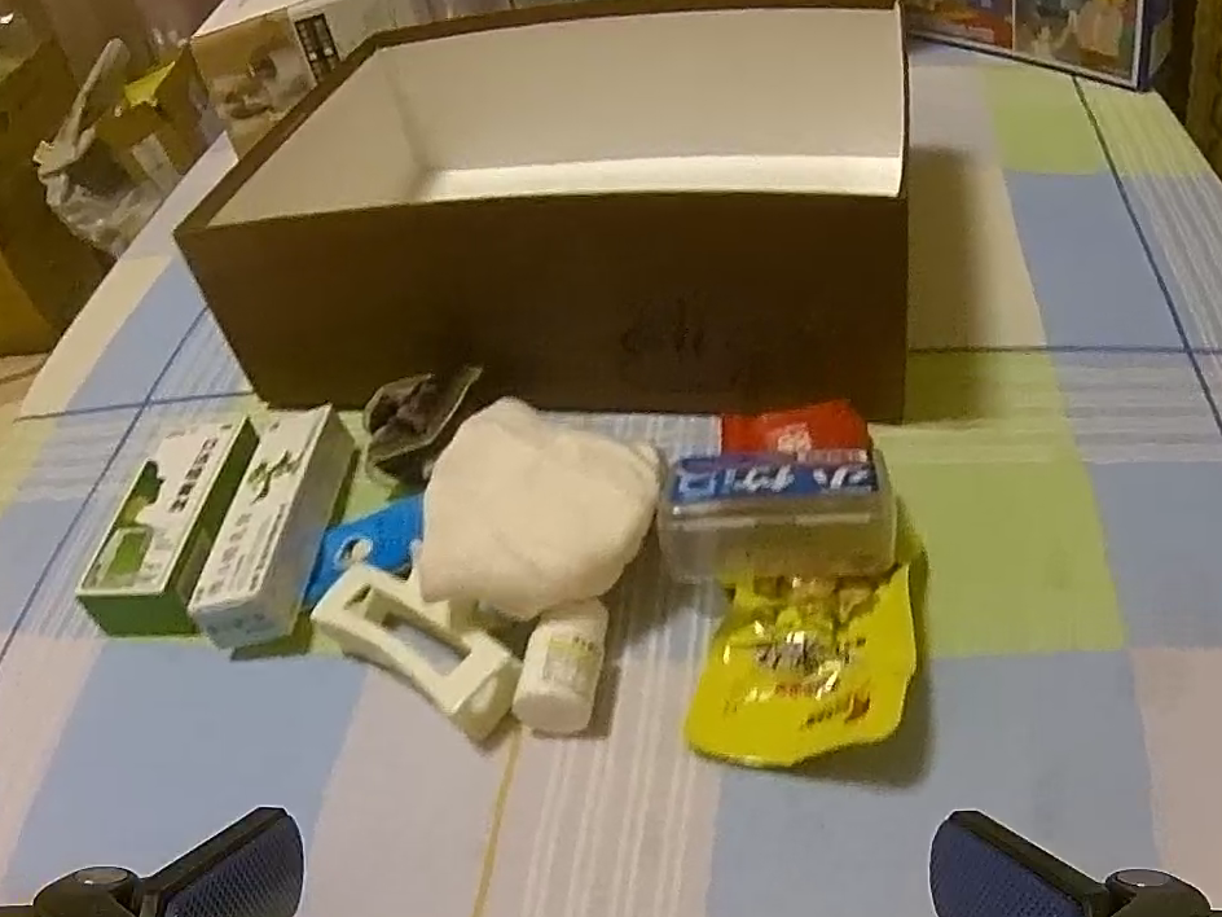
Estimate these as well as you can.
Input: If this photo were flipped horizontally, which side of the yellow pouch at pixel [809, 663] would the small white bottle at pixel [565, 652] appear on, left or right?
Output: right
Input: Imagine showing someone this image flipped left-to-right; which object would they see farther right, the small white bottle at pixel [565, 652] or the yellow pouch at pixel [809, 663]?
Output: the small white bottle
